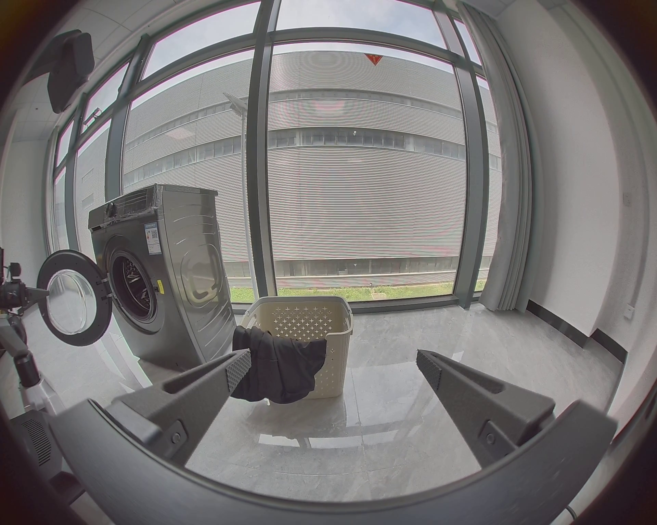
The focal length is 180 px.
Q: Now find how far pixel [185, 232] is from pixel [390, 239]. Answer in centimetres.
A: 112.7 centimetres.
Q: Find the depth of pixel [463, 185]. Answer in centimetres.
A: 105.3 centimetres.
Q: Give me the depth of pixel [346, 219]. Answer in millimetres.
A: 1090 millimetres.
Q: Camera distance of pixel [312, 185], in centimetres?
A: 101.6 centimetres.
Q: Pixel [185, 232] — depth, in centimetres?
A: 57.3 centimetres.
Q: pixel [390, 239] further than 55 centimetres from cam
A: Yes.
